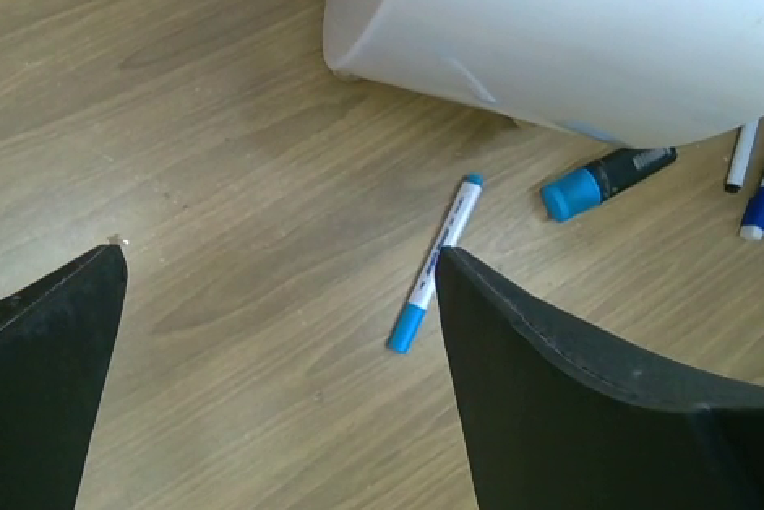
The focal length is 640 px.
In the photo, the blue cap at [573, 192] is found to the right of the gripper.
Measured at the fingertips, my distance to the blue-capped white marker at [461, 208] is 27.6 centimetres.
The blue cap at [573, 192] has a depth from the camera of 41.4 centimetres.
